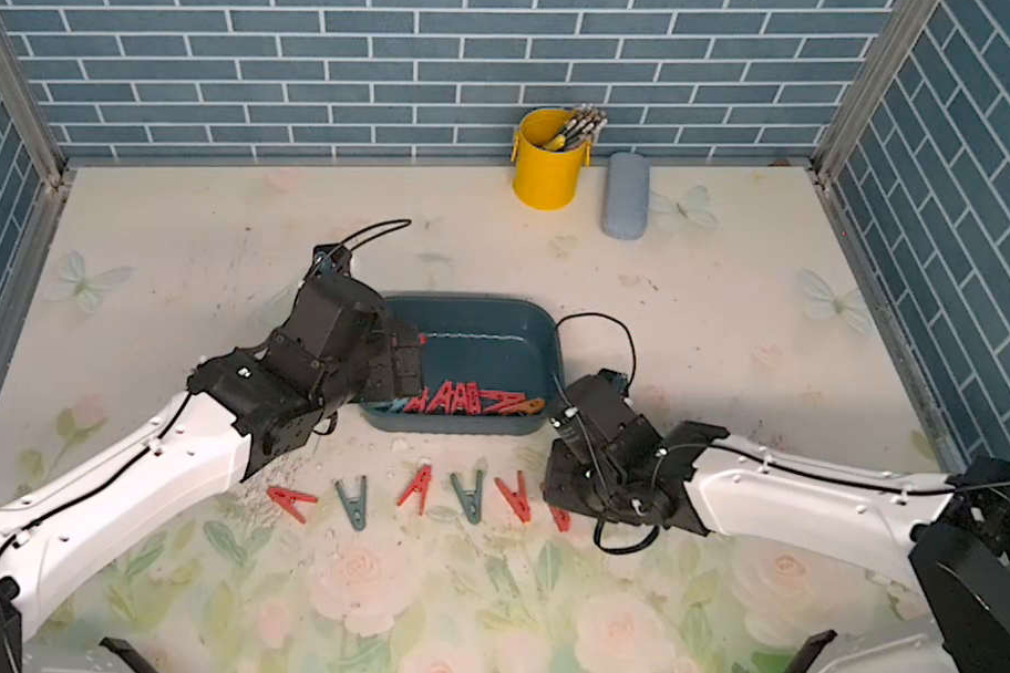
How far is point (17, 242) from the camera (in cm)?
118.4
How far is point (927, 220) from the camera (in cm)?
105.1
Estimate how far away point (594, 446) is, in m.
0.699
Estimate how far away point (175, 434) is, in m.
0.536
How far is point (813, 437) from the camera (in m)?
0.961
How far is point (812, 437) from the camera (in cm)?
96.0
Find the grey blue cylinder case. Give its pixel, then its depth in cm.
(626, 200), 116.4 cm
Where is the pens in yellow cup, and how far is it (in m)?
(580, 127), 1.049 m
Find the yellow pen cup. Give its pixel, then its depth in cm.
(547, 175), 114.8 cm
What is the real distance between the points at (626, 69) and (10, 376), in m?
0.900
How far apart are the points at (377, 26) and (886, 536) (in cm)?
82.0
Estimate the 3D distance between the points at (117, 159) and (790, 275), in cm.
100.1
